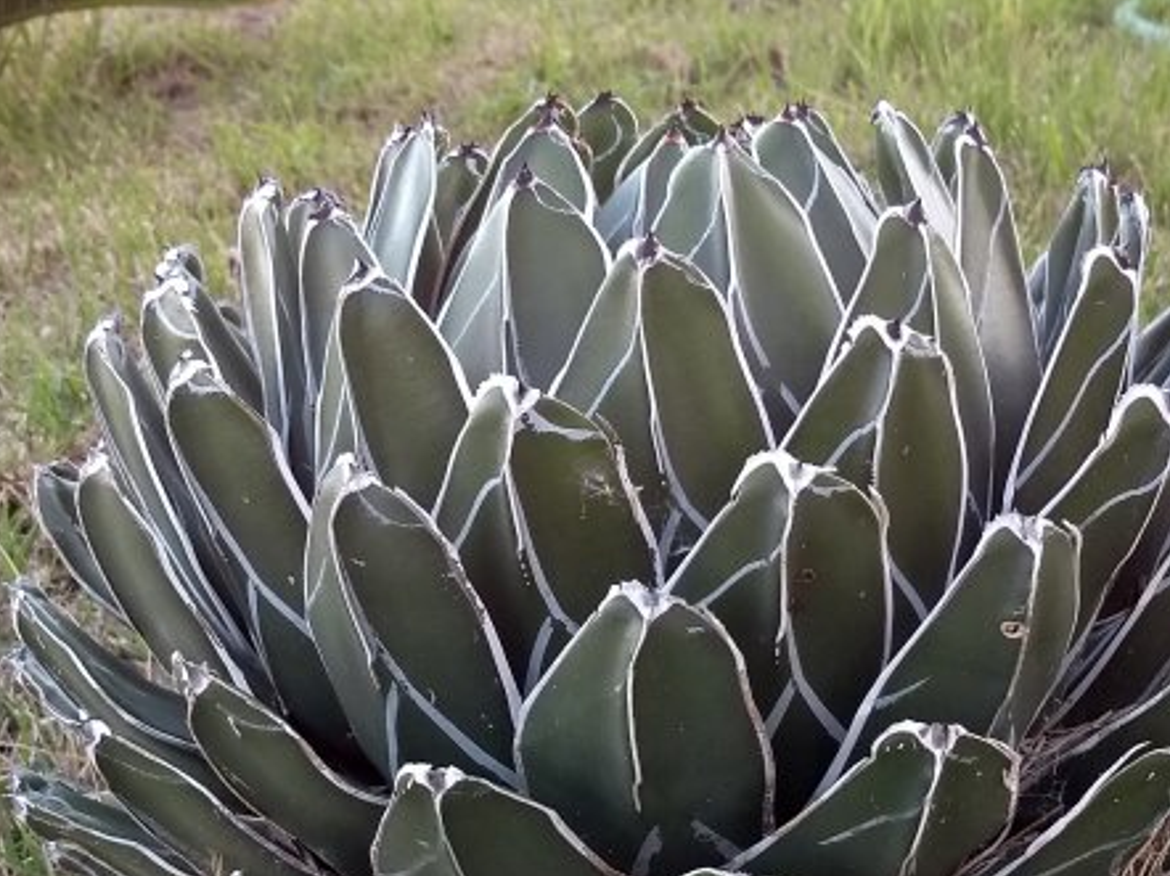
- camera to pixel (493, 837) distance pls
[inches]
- approximately 34.3 in
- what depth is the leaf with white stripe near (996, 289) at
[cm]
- approximately 101.0 cm
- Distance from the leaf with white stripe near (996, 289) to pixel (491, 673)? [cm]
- approximately 26.1 cm
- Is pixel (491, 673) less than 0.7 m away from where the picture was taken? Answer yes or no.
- no
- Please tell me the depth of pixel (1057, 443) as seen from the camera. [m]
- approximately 0.971 m
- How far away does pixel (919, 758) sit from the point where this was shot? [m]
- approximately 0.864 m
